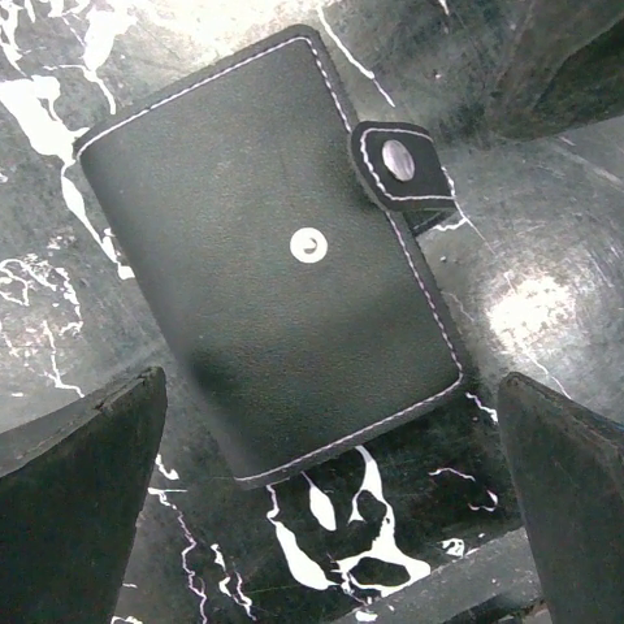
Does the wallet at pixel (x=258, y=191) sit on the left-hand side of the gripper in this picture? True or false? True.
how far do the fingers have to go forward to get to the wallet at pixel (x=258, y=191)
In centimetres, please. 3.4
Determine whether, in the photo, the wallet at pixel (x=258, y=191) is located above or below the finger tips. Above.
